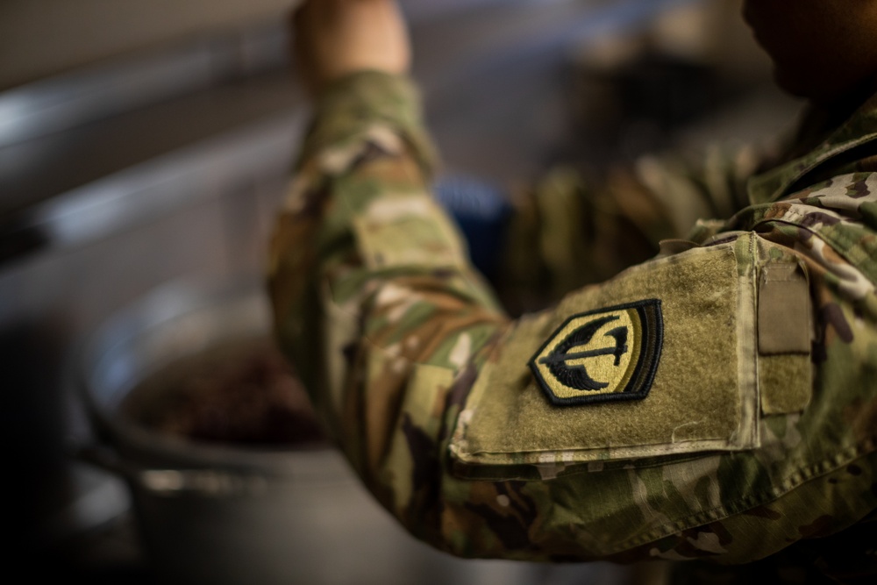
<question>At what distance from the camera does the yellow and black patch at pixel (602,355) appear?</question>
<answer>Estimated at 63.4 cm.</answer>
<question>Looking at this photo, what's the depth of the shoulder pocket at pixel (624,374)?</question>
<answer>Maybe 62.6 cm.</answer>
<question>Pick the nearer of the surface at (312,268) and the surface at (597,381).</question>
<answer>The surface at (597,381) is nearer.</answer>
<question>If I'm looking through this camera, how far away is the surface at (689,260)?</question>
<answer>I'd say 62.9 cm.</answer>
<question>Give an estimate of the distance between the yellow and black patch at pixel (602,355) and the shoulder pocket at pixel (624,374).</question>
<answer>I get 1.6 cm.</answer>
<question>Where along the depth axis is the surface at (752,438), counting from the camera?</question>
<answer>About 60.0 cm from the camera.</answer>
